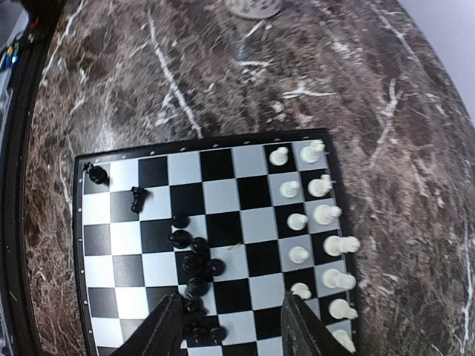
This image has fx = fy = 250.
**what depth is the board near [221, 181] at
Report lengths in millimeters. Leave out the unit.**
243

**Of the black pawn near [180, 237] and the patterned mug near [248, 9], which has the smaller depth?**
black pawn

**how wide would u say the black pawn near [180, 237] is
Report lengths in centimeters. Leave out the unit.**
1.8

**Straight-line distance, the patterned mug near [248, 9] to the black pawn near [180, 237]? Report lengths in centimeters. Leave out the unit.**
31.6

